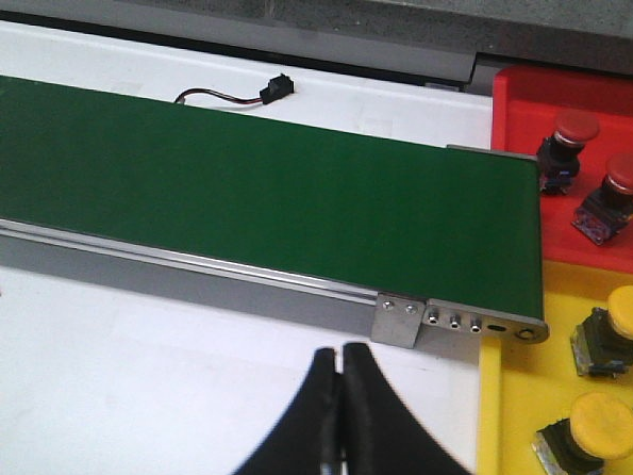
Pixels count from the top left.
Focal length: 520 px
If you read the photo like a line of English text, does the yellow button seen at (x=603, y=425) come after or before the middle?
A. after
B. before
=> A
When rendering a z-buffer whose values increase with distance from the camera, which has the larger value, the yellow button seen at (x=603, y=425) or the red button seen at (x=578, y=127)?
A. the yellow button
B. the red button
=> B
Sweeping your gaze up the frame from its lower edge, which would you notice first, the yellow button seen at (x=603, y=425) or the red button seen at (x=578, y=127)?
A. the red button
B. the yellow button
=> B
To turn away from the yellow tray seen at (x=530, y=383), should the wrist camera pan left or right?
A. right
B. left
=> B
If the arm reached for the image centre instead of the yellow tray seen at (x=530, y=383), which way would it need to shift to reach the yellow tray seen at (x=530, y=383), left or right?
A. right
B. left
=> A
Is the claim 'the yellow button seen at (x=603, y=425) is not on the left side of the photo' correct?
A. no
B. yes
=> B
